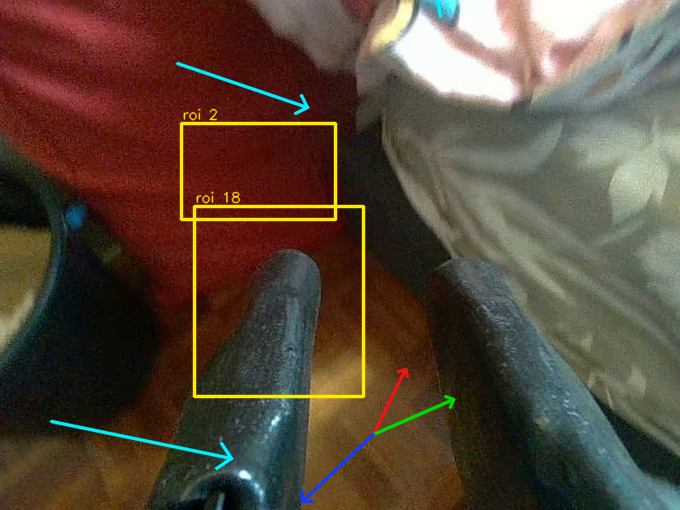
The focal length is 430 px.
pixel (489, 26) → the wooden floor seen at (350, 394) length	49.8 cm.
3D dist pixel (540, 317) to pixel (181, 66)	41.0 cm.
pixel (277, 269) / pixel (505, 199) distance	29.1 cm.
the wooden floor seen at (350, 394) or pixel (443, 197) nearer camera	Pixel (443, 197).
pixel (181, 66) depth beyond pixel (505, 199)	6.5 cm.
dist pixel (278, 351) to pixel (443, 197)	35.2 cm.
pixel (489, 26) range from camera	26.7 cm.
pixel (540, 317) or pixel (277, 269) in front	Pixel (277, 269).
